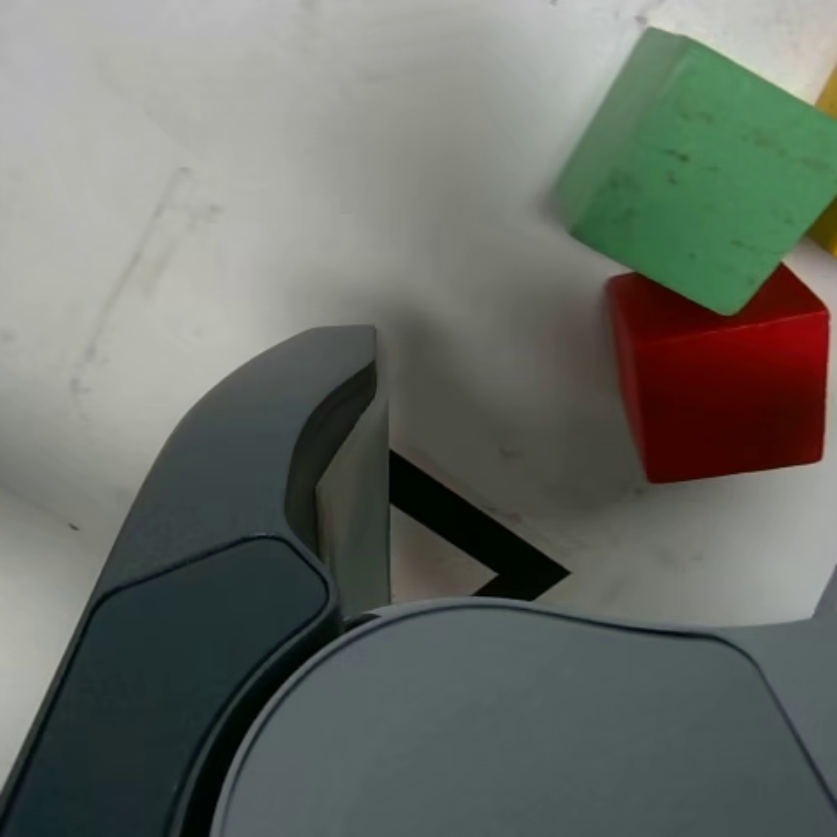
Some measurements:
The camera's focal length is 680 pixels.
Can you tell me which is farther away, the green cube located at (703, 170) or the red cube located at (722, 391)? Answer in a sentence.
Depth comparison of the green cube located at (703, 170) and the red cube located at (722, 391): the farther is the red cube.
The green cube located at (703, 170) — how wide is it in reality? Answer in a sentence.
The physical width of the green cube located at (703, 170) comes out to 51 mm.
